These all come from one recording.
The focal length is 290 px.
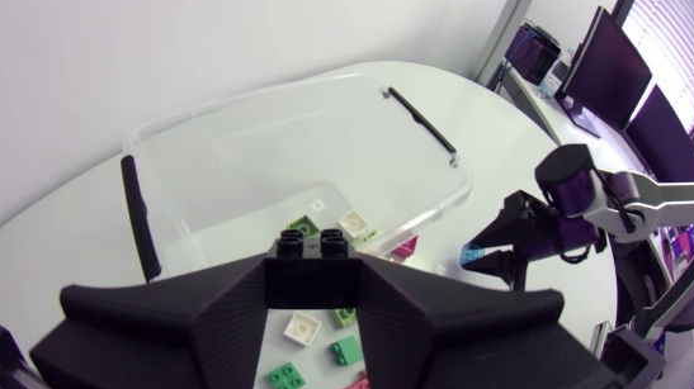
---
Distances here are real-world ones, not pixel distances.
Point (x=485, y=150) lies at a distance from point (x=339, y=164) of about 15.5 inches.
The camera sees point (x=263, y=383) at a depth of 10.2 inches.
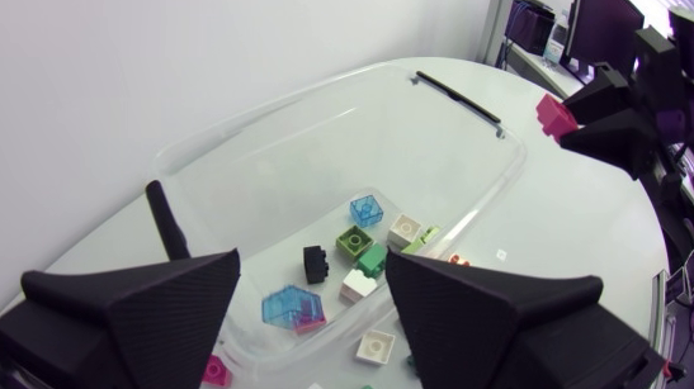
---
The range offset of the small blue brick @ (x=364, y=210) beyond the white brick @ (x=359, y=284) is 2.7 inches.
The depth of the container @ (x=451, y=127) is 11.2 inches.
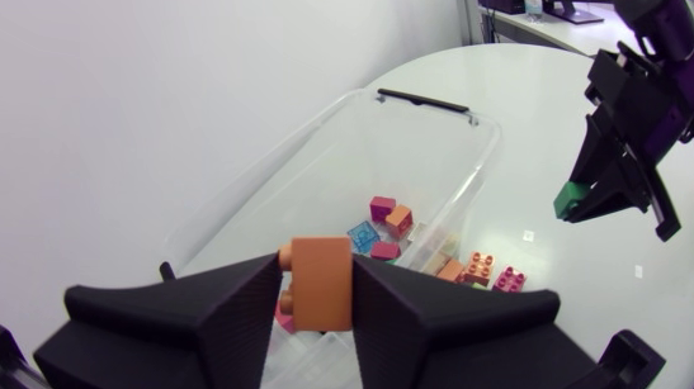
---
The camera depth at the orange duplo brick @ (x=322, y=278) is 3.6 inches.
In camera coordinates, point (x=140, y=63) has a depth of 11.8 inches.
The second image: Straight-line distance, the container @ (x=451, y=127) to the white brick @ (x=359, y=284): 7.4 inches.
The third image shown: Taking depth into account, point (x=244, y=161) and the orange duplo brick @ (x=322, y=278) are 18.0 inches apart.
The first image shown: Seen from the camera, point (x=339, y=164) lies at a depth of 16.5 inches.
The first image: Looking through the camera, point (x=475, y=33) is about 44.6 inches away.
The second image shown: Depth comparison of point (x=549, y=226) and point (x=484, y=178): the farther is point (x=549, y=226).
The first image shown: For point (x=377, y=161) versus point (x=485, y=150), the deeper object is point (x=485, y=150).
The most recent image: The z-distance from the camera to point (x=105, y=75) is 10.3 inches.
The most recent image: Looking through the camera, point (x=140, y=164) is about 13.6 inches away.
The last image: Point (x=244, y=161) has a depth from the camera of 19.8 inches.
